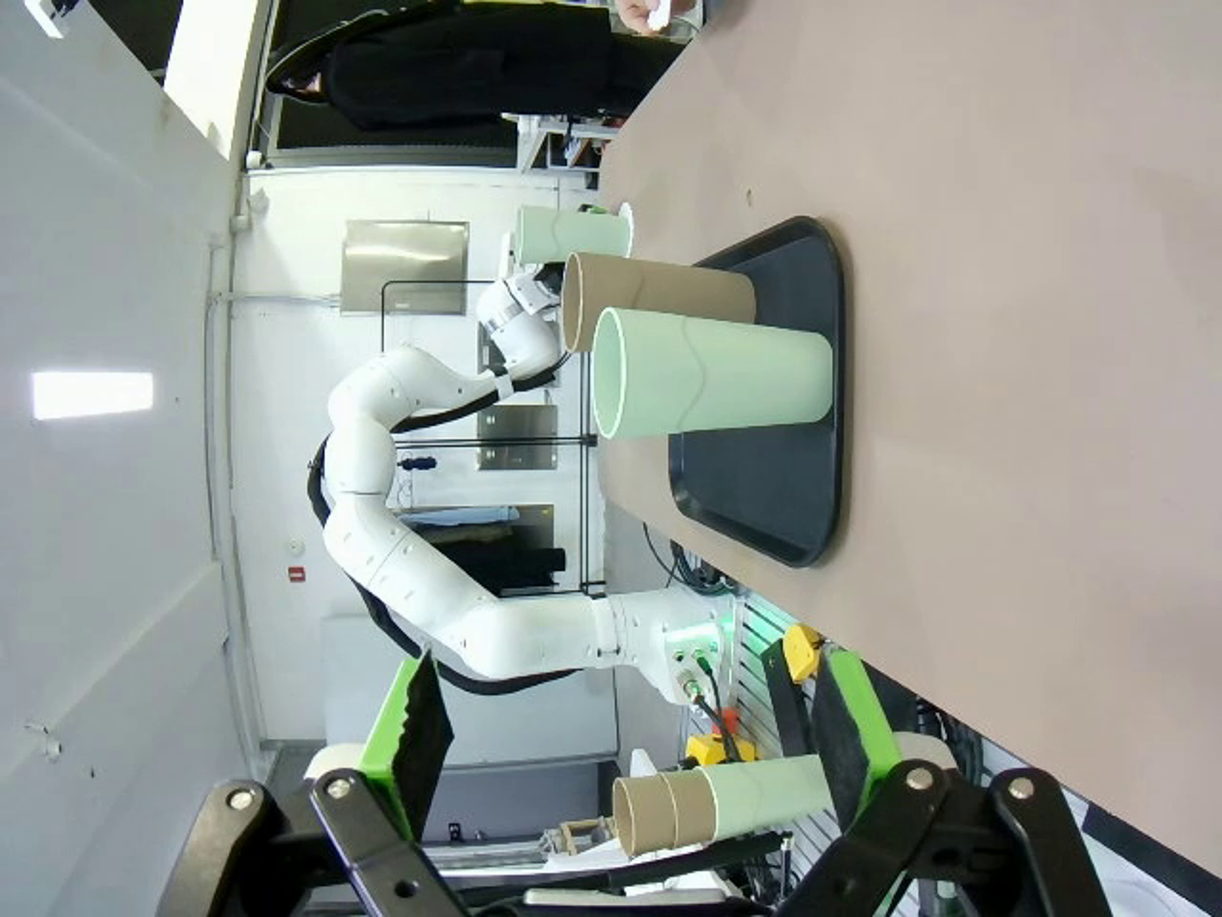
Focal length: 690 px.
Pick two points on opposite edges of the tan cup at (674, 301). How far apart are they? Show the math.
Physical size: about 16.9 cm
Opposite edges: (562, 301), (755, 301)
Apparent size = 755 - 562 = 193 px
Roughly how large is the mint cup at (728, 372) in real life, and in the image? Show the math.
Physical size: about 17.1 cm
Opposite edges: (592, 372), (833, 372)
Apparent size = 833 - 592 = 241 px
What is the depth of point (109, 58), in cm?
184.6
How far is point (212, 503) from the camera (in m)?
3.701
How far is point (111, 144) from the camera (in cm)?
206.6
